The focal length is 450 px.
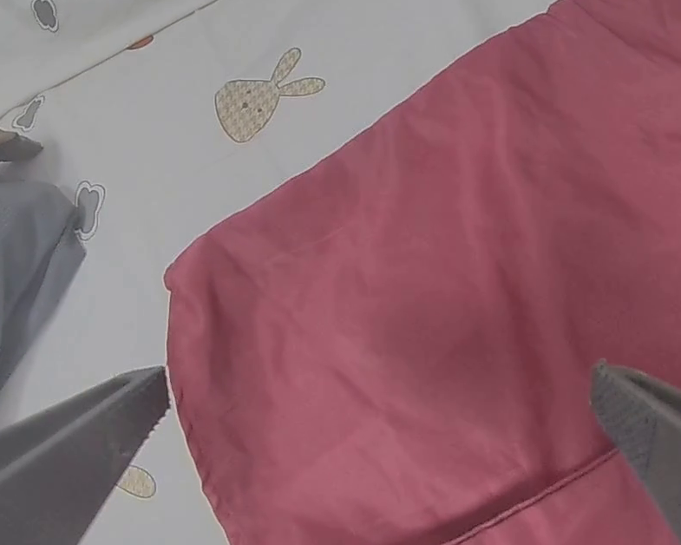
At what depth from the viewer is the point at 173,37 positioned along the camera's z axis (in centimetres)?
36.2

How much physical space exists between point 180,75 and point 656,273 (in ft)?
1.181

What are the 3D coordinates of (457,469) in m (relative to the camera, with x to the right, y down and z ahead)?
(0.048, 0.085, 0.188)

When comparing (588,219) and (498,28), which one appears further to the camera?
(498,28)

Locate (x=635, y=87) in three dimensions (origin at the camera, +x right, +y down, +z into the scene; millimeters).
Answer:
(167, -96, 206)

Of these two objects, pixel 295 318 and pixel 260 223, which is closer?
pixel 295 318

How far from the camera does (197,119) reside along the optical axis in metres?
0.313

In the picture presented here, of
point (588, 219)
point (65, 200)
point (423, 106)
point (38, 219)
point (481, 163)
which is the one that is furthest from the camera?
point (65, 200)

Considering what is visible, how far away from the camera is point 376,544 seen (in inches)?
7.36

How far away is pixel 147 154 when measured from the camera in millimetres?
317

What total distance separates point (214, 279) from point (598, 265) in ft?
0.631

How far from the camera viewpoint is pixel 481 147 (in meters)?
0.218

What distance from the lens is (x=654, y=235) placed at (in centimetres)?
18.2

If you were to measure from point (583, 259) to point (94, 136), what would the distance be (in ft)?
1.212

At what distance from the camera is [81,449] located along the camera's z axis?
0.247 ft

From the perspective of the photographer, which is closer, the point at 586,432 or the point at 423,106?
the point at 586,432

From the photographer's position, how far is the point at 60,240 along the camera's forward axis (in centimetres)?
29.8

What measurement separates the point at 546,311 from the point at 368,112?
0.159 meters

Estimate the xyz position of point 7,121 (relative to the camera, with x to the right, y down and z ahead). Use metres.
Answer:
(-0.361, -0.140, 0.403)

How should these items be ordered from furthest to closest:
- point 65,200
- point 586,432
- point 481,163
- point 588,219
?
point 65,200 → point 481,163 → point 588,219 → point 586,432

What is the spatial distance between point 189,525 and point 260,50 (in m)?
0.317

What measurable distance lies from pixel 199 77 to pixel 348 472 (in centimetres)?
29.7

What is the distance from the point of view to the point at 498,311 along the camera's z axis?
198 millimetres
